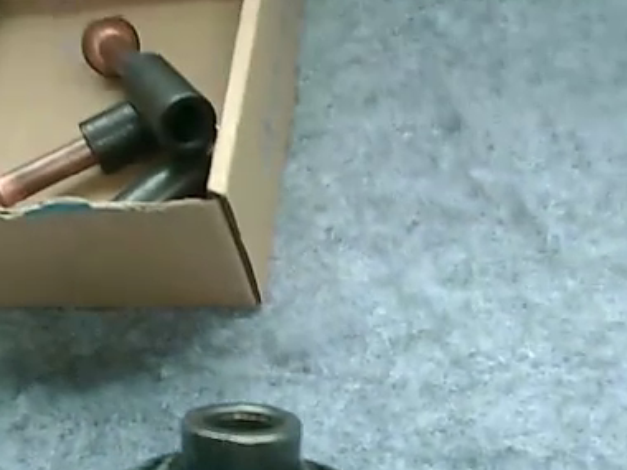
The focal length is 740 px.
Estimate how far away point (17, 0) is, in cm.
30.4
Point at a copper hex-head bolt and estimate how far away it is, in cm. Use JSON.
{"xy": [108, 40], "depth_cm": 26.1}
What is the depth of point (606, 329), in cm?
19.4
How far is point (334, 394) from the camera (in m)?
0.199
